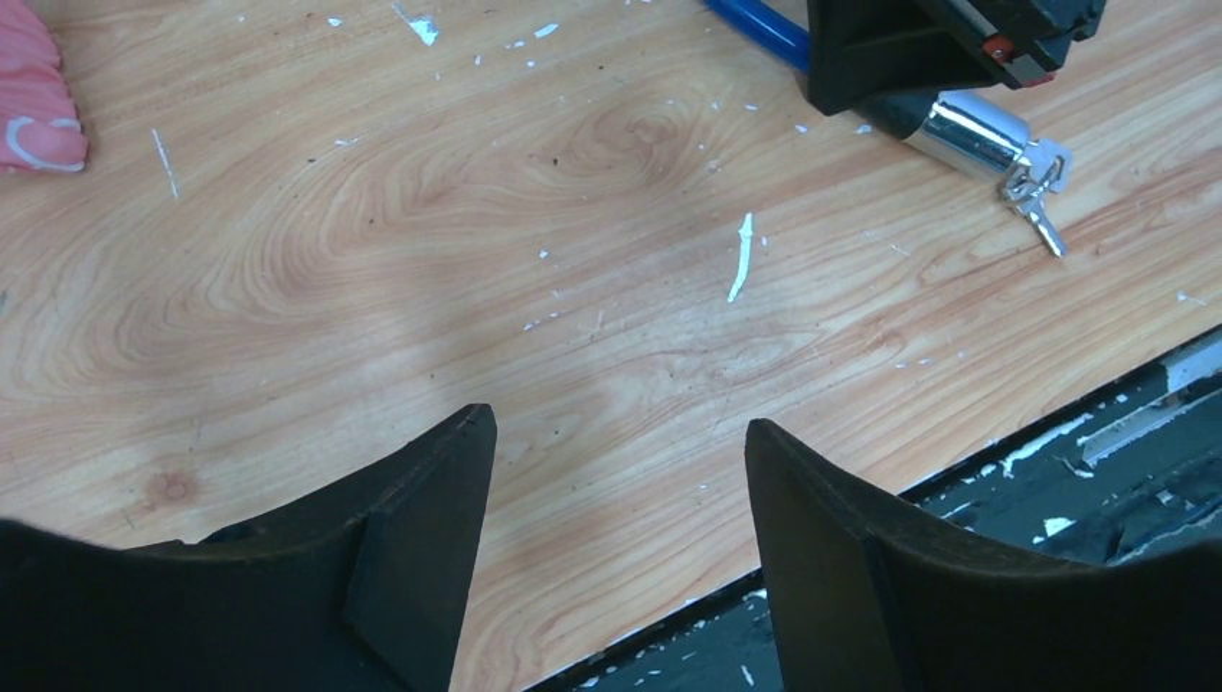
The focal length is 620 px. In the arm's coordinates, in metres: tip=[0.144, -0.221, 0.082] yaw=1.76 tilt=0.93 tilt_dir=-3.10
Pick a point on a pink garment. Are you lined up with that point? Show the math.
Pink garment: at (43, 144)
Where the gripper would land if lowered straight down: (582, 411)
Offset right in the picture: about -0.159 m
Offset up in the picture: about 0.076 m
Picture right, in the arm's axes = (cos(yaw), sin(yaw)) = (cos(1.76), sin(1.76)) = (-0.188, 0.982)
Picture up, in the arm's axes = (-sin(yaw), cos(yaw)) = (-0.982, -0.188)
Move = offset right * picture right + offset up * picture up = -0.159 * (-0.188, 0.982) + 0.076 * (-0.982, -0.188) = (-0.045, -0.170) m
Goal = tip + move = (0.144, -0.221) + (-0.045, -0.170) = (0.099, -0.391) m
Length of the move = sqrt((-0.045)^2 + (-0.170)^2) = 0.176 m
Lined up (within 0.02 m)? 0.176 >= 0.02, so no
